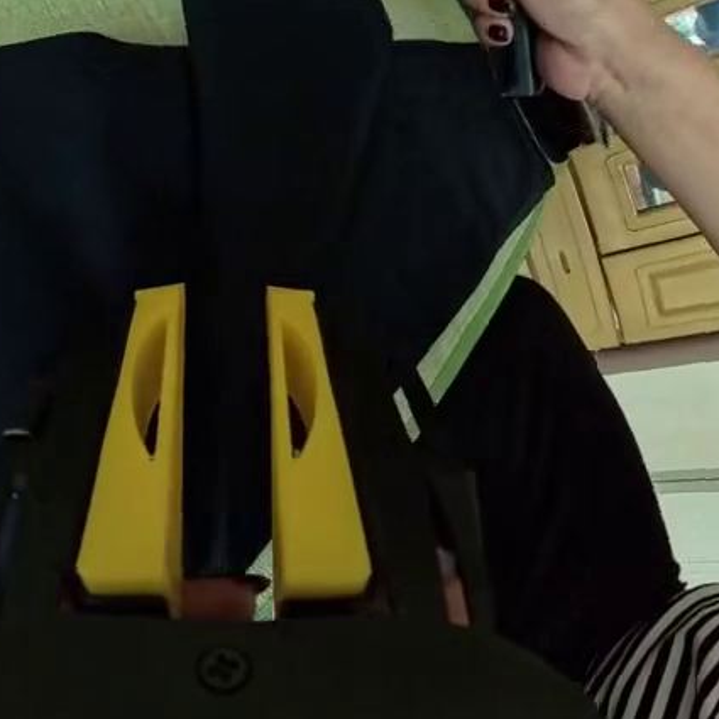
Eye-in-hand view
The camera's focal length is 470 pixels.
front-most of point [508, 215], point [104, 263]: point [104, 263]
estimated depth of point [168, 78] (m): 0.239
closest to lens, point [542, 374] or point [545, 154]: point [542, 374]
point [496, 283] observed depth (m): 0.534
point [313, 565] distance from lens (m): 0.069
